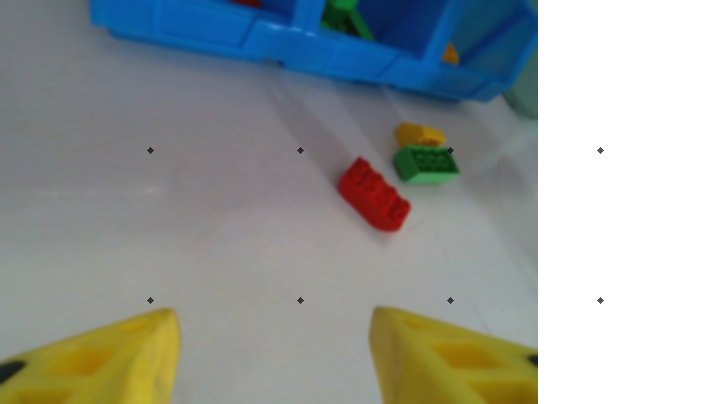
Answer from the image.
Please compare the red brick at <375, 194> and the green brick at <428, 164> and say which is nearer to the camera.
The red brick is nearer the lens.
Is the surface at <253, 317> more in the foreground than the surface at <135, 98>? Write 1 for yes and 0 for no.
1
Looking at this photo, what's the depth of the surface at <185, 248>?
0.205 m, roughly.
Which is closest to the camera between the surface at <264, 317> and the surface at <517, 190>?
That would be the surface at <264, 317>.
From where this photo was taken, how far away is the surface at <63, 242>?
About 0.178 m.
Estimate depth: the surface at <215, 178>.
Estimated at 0.235 m.
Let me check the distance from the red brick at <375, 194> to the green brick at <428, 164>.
It's about 0.089 m.
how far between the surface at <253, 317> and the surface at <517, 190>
It's about 0.392 m.
